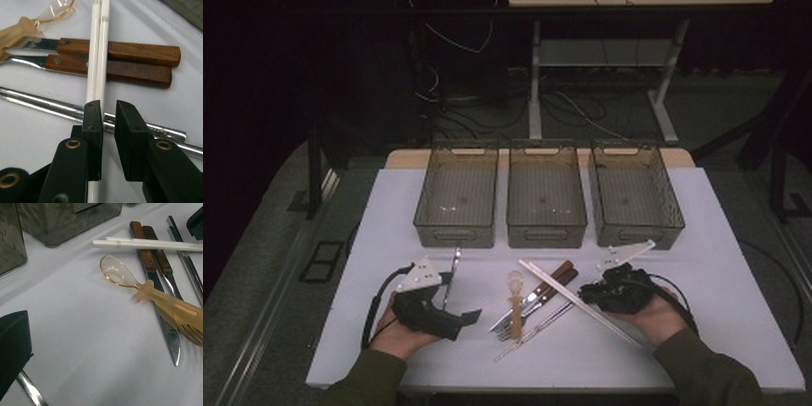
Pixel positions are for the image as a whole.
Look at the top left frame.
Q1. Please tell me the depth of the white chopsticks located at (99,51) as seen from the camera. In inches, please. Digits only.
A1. 5.5

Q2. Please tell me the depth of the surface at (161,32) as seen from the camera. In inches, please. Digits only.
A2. 6.4

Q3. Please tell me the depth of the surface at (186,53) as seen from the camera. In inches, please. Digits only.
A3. 6.0

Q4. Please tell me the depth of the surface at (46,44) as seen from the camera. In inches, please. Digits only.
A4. 6.1

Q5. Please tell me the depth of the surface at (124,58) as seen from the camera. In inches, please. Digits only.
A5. 5.6

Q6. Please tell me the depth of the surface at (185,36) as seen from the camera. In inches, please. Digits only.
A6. 6.3

